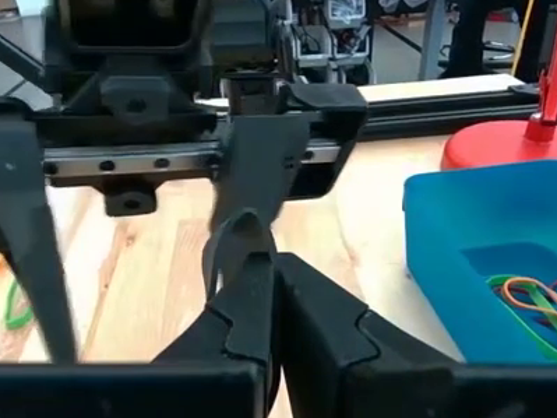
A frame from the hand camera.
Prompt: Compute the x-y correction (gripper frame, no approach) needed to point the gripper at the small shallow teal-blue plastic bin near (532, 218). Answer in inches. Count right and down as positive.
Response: 8.7, 3.3

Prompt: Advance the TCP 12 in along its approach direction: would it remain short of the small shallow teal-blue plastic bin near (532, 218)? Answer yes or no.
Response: no

